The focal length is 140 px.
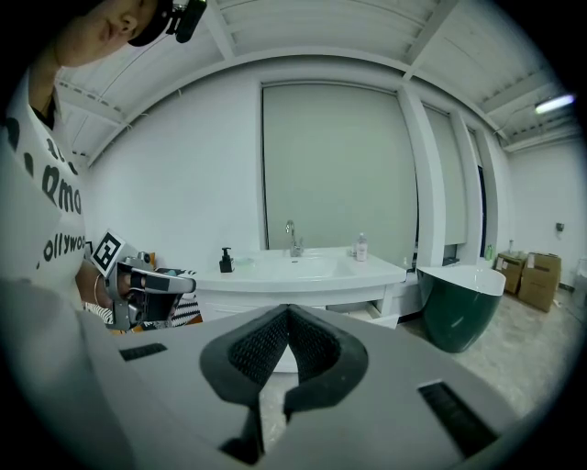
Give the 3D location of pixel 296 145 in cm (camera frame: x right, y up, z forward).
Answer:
(4.1, 81.2, 111.1)

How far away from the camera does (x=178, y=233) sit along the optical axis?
3.425ft

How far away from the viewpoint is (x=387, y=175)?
1112mm

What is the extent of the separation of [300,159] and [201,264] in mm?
1262

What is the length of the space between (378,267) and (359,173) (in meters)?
0.893

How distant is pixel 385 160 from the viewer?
1094mm

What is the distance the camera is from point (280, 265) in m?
0.824

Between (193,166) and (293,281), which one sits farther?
(193,166)

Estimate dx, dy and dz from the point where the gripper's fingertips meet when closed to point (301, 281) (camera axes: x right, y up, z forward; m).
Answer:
(0.042, -0.122, 0.417)

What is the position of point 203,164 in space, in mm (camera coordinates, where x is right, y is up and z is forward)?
(-748, 602, 974)

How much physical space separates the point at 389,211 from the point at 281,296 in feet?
4.066

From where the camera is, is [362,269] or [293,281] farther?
[362,269]

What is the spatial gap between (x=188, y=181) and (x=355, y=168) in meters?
1.482

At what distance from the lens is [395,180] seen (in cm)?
111.4

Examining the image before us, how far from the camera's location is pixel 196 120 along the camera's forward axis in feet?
3.071

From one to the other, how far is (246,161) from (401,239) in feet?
5.195

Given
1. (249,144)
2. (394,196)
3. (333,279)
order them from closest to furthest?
(333,279)
(249,144)
(394,196)

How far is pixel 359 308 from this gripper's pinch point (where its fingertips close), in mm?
775

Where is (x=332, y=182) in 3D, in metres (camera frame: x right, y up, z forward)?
(0.352, 0.473, 1.141)

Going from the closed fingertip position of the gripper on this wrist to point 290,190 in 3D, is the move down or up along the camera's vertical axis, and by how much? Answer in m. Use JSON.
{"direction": "up", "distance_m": 0.448}

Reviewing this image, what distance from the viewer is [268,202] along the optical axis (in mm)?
1178

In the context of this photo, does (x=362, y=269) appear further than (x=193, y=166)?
No

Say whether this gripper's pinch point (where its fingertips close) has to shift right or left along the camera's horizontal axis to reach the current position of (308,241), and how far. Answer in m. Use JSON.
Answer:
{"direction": "right", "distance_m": 0.152}

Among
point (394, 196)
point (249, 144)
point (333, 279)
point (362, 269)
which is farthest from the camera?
point (394, 196)

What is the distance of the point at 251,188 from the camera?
3.252 feet

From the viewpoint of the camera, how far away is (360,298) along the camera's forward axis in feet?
1.833

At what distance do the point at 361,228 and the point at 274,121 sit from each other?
50.74 inches
